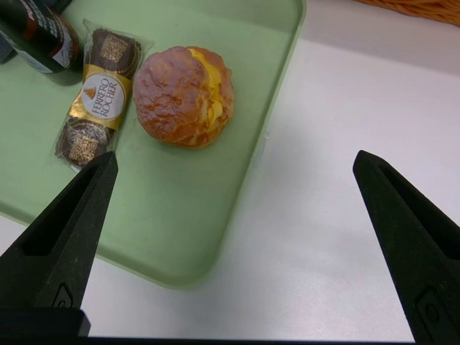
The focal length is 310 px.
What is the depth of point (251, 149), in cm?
25.1
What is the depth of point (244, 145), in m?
0.252
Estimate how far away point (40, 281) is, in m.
0.067
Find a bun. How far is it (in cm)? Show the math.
Pixel: (180, 96)
Opposite edges: (132, 97), (233, 97)
Apparent size = 233 − 132 = 101 px
Actual size ≈ 7.3 cm
Depth = focal length × actual size ÷ apparent size = 310 × 7.3 ÷ 101 = 22.4 cm
